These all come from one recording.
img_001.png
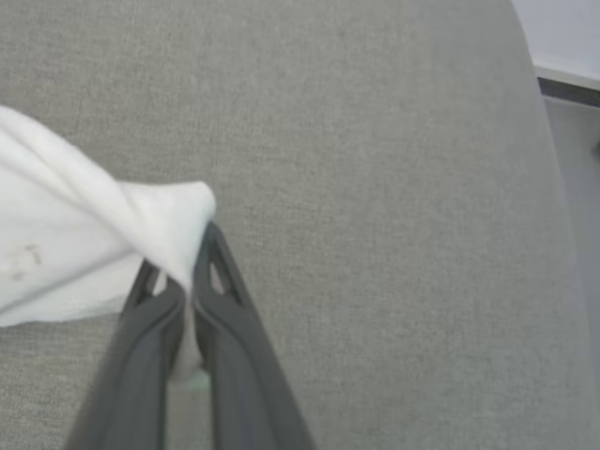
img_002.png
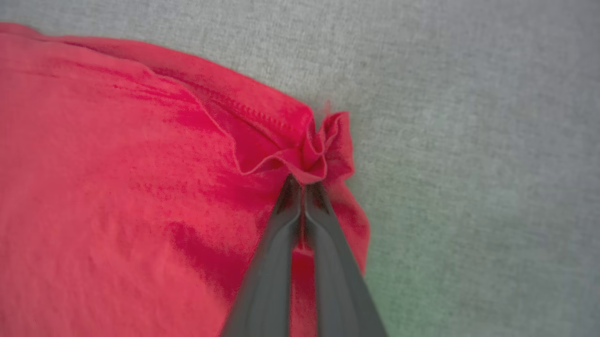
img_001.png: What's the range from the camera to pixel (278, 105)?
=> approx. 28 cm
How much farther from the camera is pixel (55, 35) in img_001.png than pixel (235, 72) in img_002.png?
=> 14 cm
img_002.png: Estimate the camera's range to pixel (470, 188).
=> approx. 9 cm
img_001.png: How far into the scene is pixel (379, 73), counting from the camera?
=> approx. 32 cm
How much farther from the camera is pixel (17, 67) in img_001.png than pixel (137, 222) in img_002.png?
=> 12 cm
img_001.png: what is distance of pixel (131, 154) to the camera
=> approx. 24 cm
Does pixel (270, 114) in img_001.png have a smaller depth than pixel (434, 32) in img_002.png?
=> no
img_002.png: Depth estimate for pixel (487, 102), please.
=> approx. 9 cm
